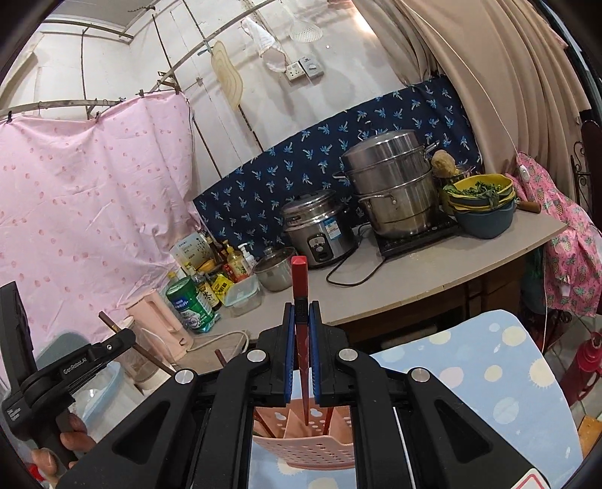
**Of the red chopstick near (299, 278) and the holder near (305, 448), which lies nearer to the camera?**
red chopstick

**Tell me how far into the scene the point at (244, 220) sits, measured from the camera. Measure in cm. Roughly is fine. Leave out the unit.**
119

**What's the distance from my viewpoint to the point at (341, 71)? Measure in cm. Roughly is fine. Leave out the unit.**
88

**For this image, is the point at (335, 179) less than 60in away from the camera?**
yep

